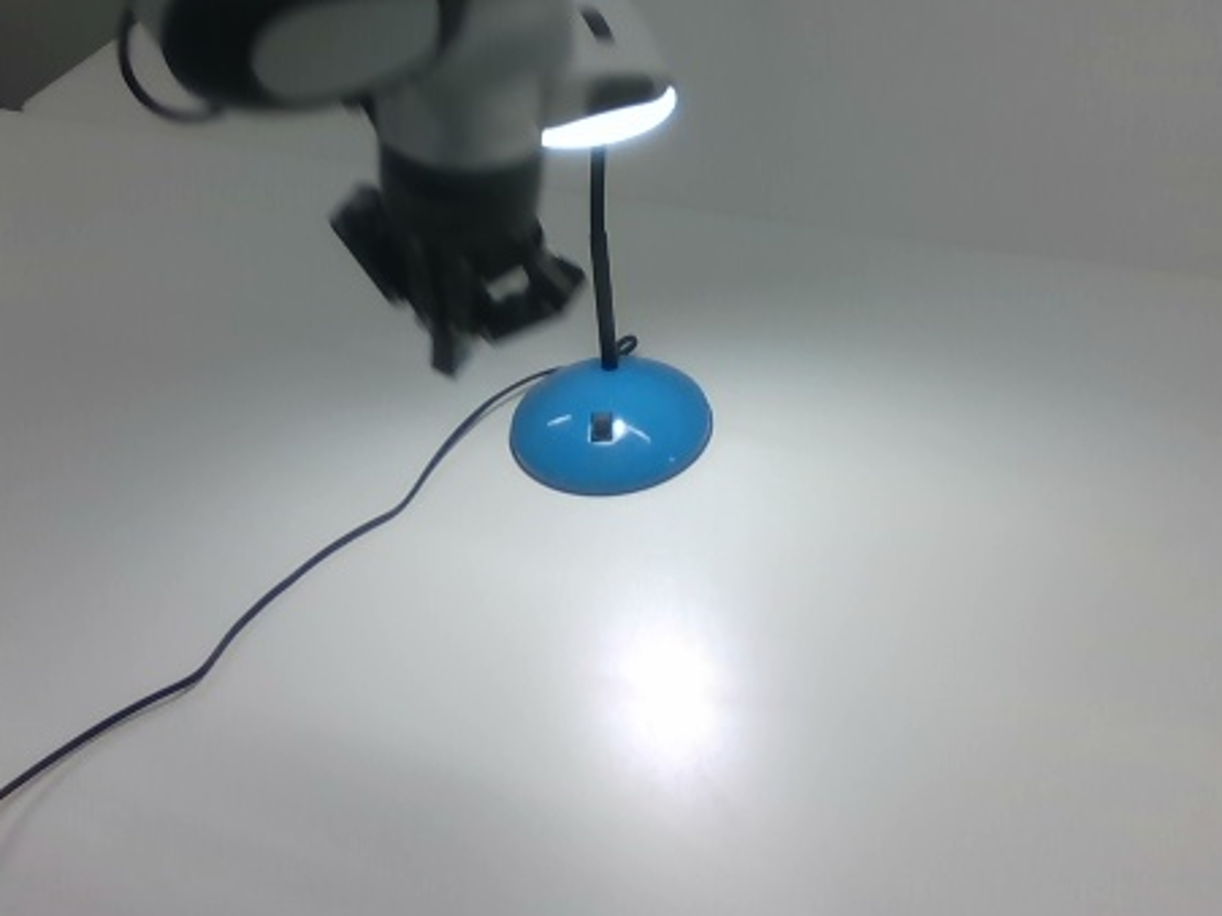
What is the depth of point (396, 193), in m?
0.71
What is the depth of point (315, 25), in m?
0.57
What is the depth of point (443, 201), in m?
0.70
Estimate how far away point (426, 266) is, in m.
0.77
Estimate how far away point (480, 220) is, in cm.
71.4
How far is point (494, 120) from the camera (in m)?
0.66
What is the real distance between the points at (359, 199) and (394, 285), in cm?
4.7
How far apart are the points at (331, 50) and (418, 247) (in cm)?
19.7
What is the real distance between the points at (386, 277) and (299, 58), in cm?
24.0
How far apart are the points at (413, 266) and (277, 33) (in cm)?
23.1
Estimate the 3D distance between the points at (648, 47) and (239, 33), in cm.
20.5
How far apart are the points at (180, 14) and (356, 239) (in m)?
0.25
